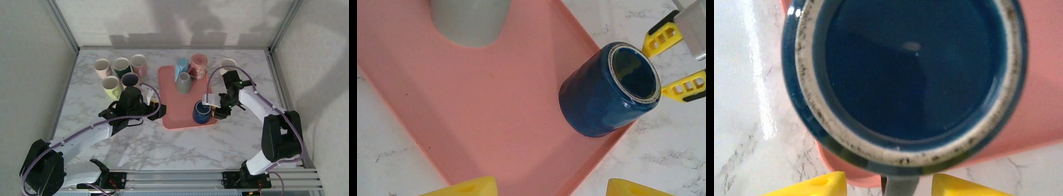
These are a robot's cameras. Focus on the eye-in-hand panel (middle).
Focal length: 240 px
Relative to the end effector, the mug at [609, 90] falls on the right.
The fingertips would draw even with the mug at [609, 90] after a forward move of 14 centimetres.
